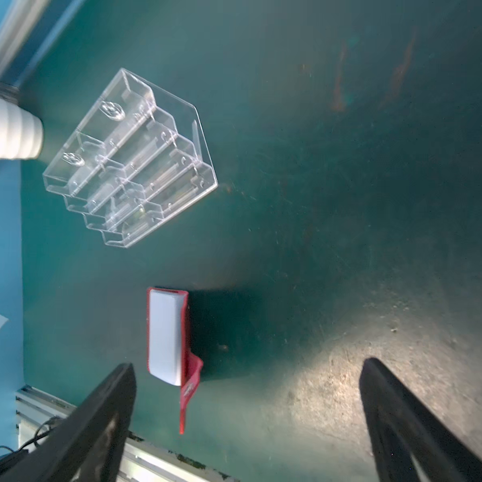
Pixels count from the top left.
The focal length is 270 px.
> L/R offset to the card holder at (167, 333) from the tips? (in centimeters)
Left: 8.3 cm.
> How far must the end effector move forward until its tips are level with the card holder at (167, 333)? (in centimeters)
17.5 cm.
